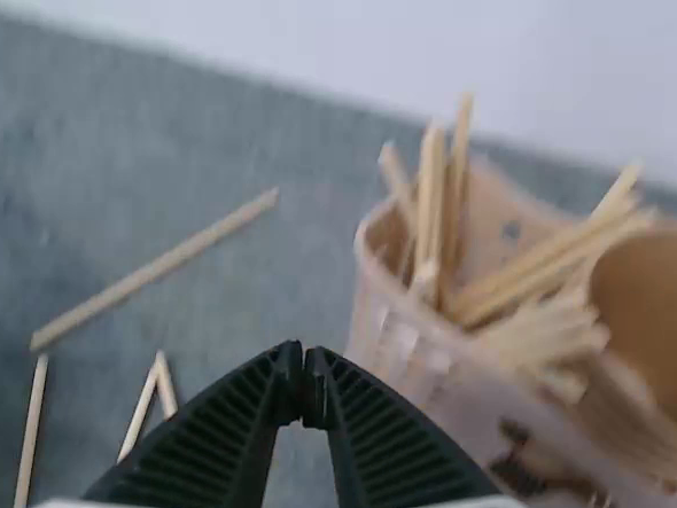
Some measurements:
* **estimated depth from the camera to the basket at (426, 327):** 18.0 cm
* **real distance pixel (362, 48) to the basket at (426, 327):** 32.5 cm
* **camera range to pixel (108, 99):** 43.8 cm
